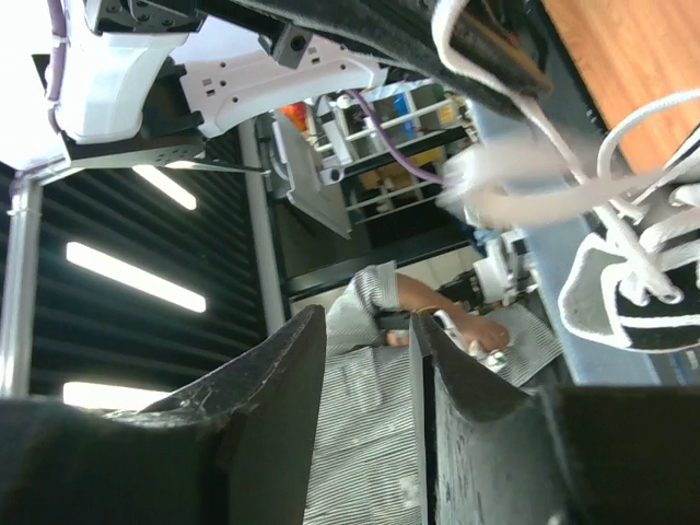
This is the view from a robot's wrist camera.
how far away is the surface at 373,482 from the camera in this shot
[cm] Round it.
Around 113 cm.

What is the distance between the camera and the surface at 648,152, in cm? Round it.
29 cm or so.

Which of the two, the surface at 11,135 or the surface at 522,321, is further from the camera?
I'd go with the surface at 11,135.

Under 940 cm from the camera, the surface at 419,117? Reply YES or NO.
YES

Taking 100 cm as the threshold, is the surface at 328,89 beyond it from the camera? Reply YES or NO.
NO

